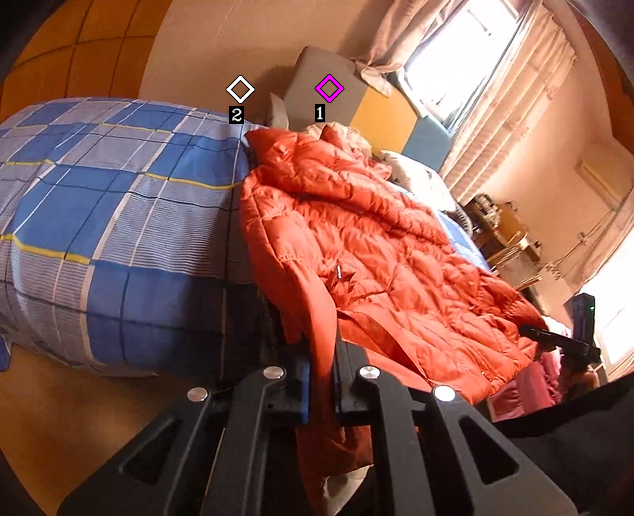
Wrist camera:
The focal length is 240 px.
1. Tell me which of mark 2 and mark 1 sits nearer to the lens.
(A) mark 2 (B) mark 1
(B) mark 1
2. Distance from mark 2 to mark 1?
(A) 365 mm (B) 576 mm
(B) 576 mm
